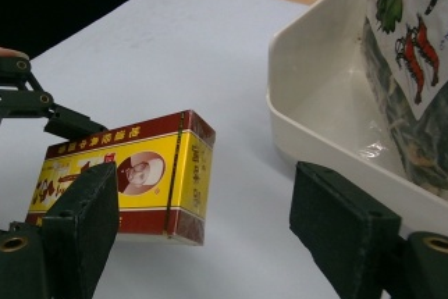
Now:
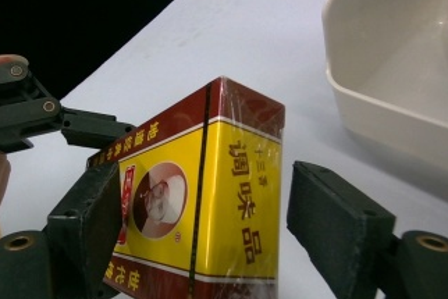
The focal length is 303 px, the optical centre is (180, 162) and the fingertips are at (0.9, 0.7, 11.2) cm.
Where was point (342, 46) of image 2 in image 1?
[281, 77]
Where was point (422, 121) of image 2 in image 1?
[333, 148]
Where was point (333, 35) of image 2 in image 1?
[274, 66]
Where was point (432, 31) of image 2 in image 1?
[344, 76]
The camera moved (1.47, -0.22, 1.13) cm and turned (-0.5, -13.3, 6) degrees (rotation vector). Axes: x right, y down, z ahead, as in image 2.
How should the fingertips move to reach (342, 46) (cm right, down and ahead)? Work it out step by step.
In image 1: (281, 77)
Lens distortion: small, but there's too little parallax to triangulate reliably
Depth ≈ 19.5 cm
Right of the camera ≈ 10.6 cm
Down from the camera ≈ -7.5 cm
From the fingertips = (right, down, depth) - fingertips = (10.6, -7.5, 19.5) - (0.9, 0.7, 11.2) = (9.7, -8.2, 8.3) cm
If I closed now, would that point be between the fingertips? no
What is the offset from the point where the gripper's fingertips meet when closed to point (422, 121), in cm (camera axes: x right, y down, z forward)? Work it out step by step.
In image 1: (333, 148)
Lens distortion: small
With the camera's turn undone = (333, 148) rotated by (0.5, 13.3, -6) degrees = (432, 120)
Shift in x = 432 - 422 = 10 px
Pixels from centre = 432 - 180 = 252 px
Depth = (focal length * move right - pixels from centre * move ahead) / shift = (303 * 1.47 - 252 * 1.13) / 10 = (445.41 - 284.76) / 10 = 160.65 / 10 = 16.1 cm
Right of the camera = (x - centre x) * depth / focal length = (422 - 180) * 16.1 / 303 = 12.9 cm
Down from the camera = (y - centre y) * depth / focal length = (121 - 162) * 16.1 / 303 = -2.2 cm
From the fingertips = (right, down, depth) - fingertips = (12.9, -2.2, 16.1) - (0.9, 0.7, 11.2) = (12.0, -2.9, 4.9) cm
If I closed now, would that point be between the fingertips? no
